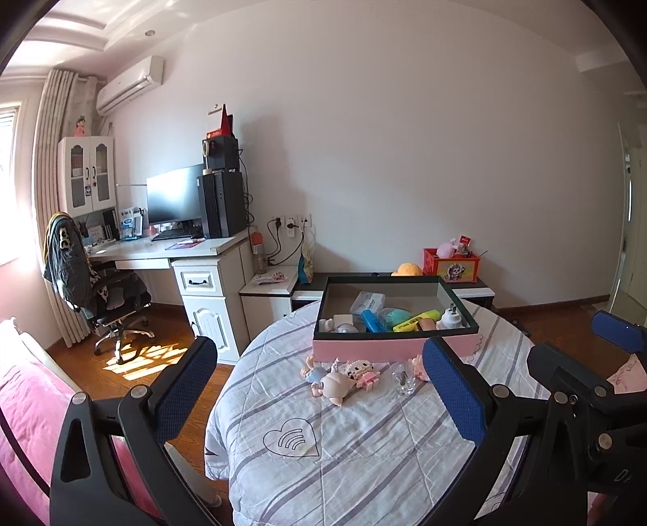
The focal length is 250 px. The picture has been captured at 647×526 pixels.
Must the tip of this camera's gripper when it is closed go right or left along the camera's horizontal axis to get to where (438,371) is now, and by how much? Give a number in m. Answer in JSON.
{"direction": "right", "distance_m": 0.052}

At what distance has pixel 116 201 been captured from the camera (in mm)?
1704

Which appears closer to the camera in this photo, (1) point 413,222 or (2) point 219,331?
(2) point 219,331

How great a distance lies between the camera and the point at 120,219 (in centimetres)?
170.2

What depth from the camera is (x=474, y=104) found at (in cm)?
116.1

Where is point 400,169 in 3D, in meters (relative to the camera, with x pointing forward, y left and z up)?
(1.389, -0.508, 0.590)

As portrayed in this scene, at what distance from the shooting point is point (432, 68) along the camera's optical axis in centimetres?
113.0

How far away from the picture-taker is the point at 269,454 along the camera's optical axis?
222 mm

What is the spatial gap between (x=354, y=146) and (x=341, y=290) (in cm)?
112.9

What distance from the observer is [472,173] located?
1320mm

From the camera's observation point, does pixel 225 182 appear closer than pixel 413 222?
Yes

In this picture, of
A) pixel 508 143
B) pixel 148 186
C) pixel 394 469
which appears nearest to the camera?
pixel 394 469

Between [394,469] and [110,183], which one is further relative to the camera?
[110,183]

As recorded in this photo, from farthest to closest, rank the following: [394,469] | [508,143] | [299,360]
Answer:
1. [508,143]
2. [299,360]
3. [394,469]

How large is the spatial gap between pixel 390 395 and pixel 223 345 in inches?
47.81

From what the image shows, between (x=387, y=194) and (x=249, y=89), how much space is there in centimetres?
116.6

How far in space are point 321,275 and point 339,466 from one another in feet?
4.55

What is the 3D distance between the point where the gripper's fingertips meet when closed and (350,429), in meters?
0.21

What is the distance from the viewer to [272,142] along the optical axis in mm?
1426

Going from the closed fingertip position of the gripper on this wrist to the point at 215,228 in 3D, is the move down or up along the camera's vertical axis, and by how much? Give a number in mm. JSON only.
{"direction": "up", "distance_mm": 244}

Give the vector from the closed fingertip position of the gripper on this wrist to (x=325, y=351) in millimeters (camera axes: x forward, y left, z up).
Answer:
(251, -13, -101)

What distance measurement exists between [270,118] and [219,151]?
426 millimetres

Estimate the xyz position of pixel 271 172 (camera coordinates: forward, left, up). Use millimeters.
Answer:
(1486, 293, 596)

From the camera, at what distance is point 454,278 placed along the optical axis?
1334mm

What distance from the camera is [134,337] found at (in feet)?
5.08

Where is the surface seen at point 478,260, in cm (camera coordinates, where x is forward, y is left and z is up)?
(127.9, -97.4, 3.5)

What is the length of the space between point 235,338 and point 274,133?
1257 millimetres
